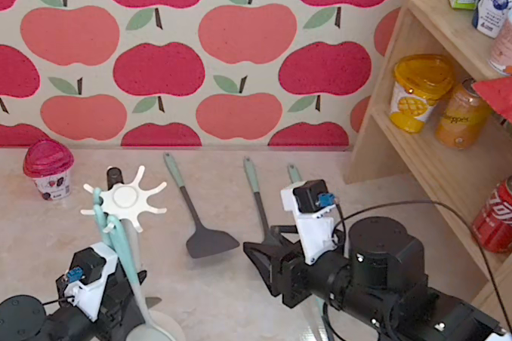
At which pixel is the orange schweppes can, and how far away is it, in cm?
(461, 118), 88.4 cm
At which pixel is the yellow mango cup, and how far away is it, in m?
(421, 79), 0.909 m
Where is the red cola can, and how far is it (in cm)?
(506, 216), 73.9 cm
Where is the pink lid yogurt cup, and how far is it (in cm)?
(47, 163), 107.2 cm
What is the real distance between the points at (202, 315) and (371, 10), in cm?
64.3
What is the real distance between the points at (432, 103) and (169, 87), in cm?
50.3
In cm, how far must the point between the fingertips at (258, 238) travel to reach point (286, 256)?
8.9
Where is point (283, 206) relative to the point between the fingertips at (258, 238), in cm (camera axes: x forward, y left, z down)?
-9.1, -1.6, -4.4
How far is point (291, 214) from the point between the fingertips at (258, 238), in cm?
10.6
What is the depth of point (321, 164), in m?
1.212
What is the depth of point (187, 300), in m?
1.003
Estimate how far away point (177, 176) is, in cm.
118.2
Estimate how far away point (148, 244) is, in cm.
108.5
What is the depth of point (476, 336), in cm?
52.3
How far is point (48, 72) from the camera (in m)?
1.126
